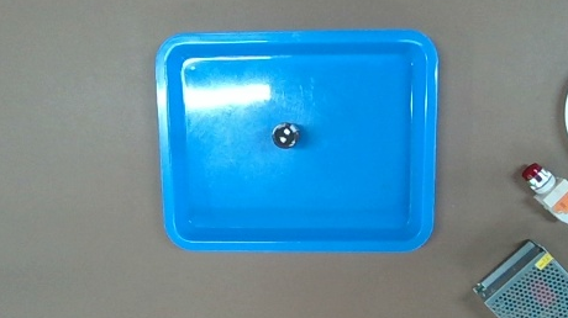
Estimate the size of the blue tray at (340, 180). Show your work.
Real size ≈ 33.4 cm
Edges: (159, 140), (435, 140)
Size in pixels = 435 - 159 = 276 px
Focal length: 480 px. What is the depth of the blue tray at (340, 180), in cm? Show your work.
Depth = focal length * real size / size in pixels = 480 * 33.4 / 276 = 58.1 cm
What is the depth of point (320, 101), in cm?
59.5
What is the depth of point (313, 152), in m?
0.60
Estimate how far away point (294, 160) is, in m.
0.61
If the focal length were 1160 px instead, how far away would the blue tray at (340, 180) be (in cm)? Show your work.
Depth = focal length * real size / size in pixels = 1160 * 33.4 / 276 = 140.4 cm
